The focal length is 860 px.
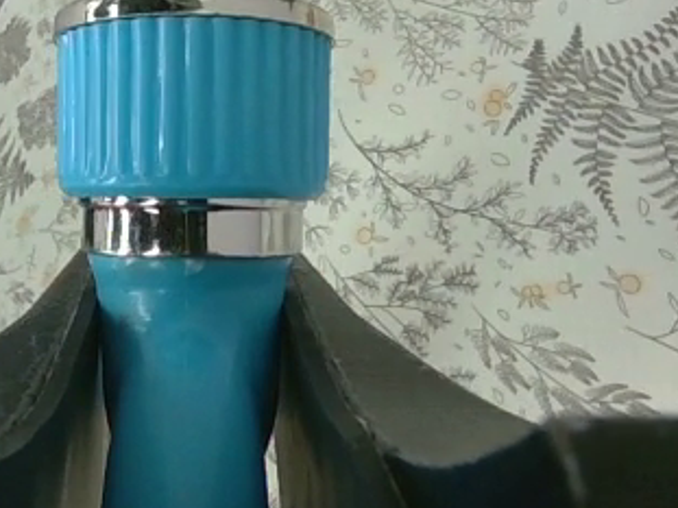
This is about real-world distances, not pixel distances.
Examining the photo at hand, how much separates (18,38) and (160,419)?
65.6 cm

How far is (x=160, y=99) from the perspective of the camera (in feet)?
0.35

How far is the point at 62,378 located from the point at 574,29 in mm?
376

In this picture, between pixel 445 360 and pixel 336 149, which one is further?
pixel 336 149

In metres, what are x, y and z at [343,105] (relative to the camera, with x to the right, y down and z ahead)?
(0.002, -0.084, 0.484)

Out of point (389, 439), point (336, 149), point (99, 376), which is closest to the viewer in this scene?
point (389, 439)

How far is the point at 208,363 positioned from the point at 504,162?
33.6 centimetres

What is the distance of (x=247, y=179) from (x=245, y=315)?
0.71 inches

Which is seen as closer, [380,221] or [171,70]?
[171,70]

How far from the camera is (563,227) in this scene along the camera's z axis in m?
0.41

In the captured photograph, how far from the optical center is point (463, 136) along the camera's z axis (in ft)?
1.45

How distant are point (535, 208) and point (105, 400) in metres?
0.33

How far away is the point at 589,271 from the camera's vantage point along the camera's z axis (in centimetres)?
39.8

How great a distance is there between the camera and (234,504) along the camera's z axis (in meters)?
0.11

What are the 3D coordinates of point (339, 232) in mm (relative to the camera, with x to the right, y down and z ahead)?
(-1, -12, 474)

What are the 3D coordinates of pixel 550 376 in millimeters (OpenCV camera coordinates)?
(91, 53, 401)

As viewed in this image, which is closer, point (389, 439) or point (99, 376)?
point (389, 439)

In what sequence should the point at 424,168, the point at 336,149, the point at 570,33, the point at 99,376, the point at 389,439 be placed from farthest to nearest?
1. the point at 336,149
2. the point at 424,168
3. the point at 570,33
4. the point at 99,376
5. the point at 389,439

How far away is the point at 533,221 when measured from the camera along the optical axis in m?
0.41

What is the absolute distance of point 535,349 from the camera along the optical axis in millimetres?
407

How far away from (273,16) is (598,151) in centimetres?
31.6

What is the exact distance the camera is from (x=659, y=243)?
384 millimetres

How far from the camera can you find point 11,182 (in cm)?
65.3
